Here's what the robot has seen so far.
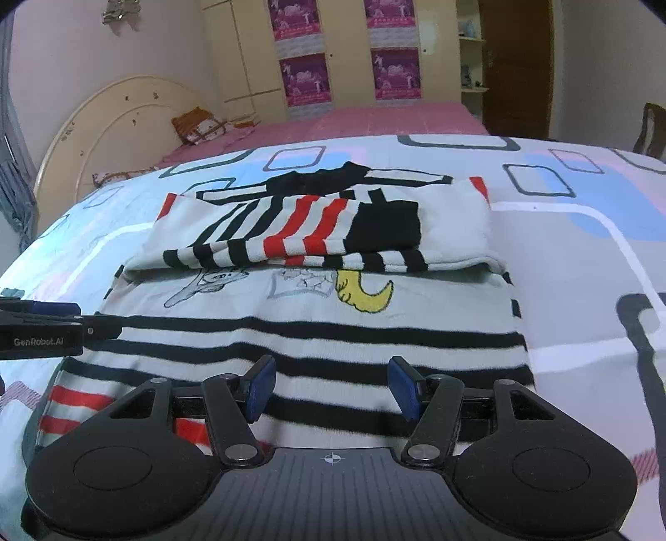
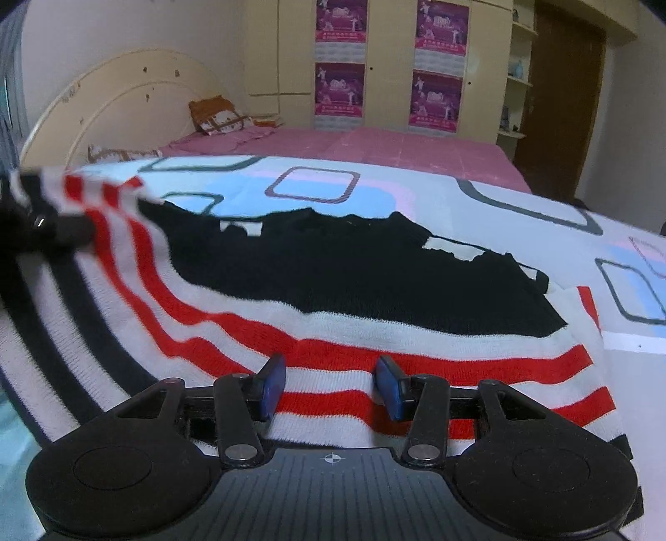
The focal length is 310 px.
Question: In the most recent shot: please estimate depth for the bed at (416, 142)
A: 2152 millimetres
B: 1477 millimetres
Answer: B

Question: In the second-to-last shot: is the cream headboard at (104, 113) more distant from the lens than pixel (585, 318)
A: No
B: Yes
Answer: B

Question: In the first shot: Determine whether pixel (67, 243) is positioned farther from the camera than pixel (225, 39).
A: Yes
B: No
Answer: B

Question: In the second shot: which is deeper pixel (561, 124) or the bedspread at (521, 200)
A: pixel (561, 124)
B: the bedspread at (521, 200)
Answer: A

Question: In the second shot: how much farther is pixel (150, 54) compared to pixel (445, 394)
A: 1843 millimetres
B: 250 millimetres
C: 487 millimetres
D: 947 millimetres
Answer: D

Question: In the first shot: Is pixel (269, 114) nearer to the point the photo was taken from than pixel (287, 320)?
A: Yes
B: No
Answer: B

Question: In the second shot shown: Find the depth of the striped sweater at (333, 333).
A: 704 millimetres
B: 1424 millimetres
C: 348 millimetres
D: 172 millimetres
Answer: D

